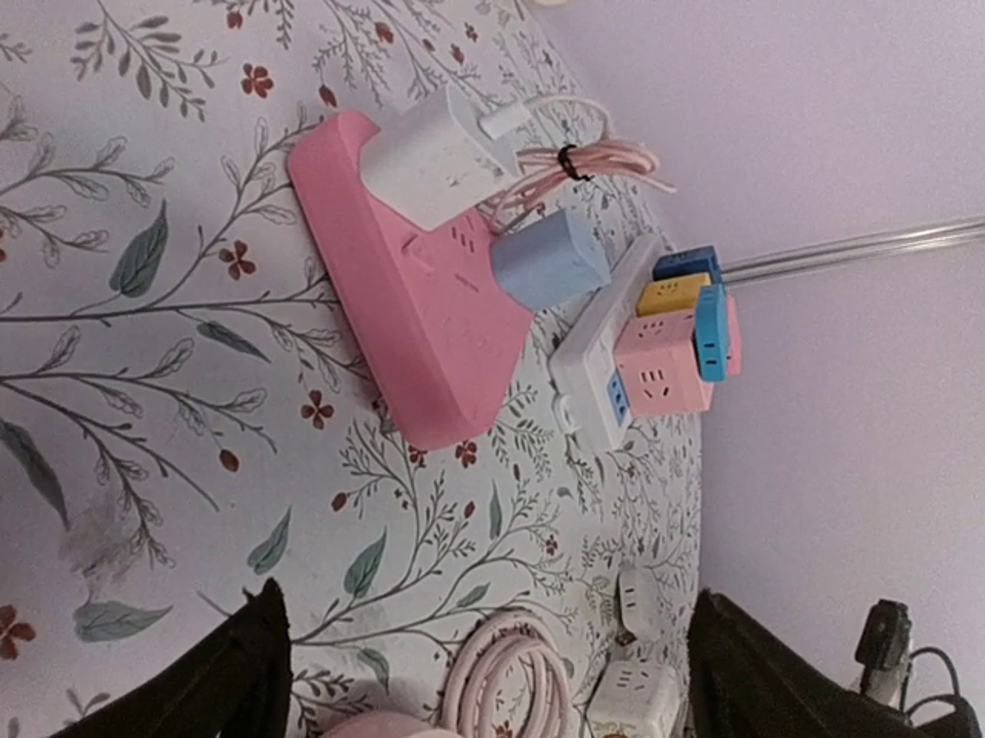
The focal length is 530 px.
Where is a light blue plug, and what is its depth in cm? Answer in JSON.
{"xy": [548, 262], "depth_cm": 22.4}
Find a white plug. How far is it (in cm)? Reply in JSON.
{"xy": [433, 165], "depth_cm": 16.6}
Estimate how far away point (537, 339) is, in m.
0.338
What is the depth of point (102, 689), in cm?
10.1
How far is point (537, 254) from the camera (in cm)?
22.4
